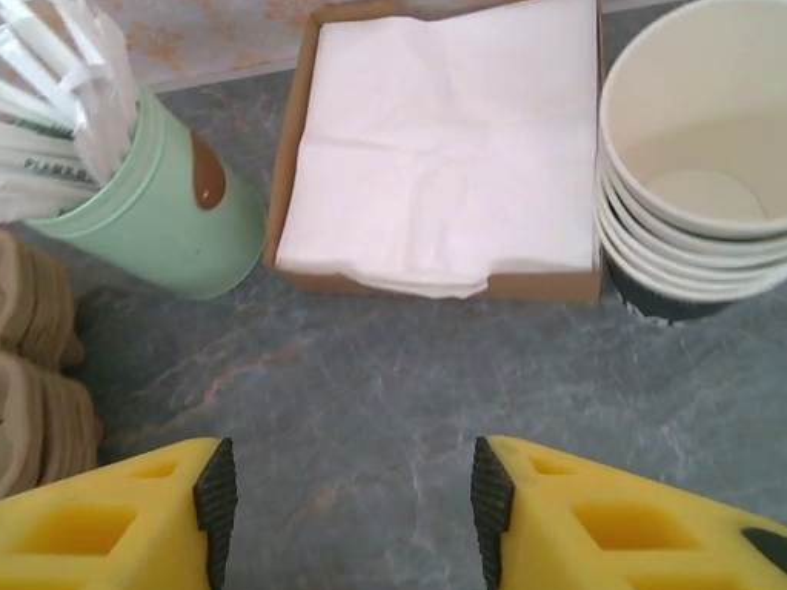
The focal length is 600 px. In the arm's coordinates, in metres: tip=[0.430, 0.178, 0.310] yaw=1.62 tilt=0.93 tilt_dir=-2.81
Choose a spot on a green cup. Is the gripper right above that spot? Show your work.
Green cup: at (166, 220)
Going straight down, the gripper lands at: (527, 496)
Gap right in the picture ≈ -0.189 m
Gap up in the picture ≈ 0.156 m
Picture right, in the arm's axes = (cos(yaw), sin(yaw)) = (cos(1.62), sin(1.62)) = (-0.049, 0.999)
Picture up, in the arm's axes = (-sin(yaw), cos(yaw)) = (-0.999, -0.049)
Move = gap right × picture right + gap up × picture up = -0.189 × (-0.049, 0.999) + 0.156 × (-0.999, -0.049) = (-0.147, -0.196) m
Goal = tip + move = (0.430, 0.178) + (-0.147, -0.196) = (0.283, -0.018) m
Length of the move = √((-0.147)² + (-0.196)²) = 0.245 m
Lined up (within 0.02 m)? 0.245 ≥ 0.02, so no
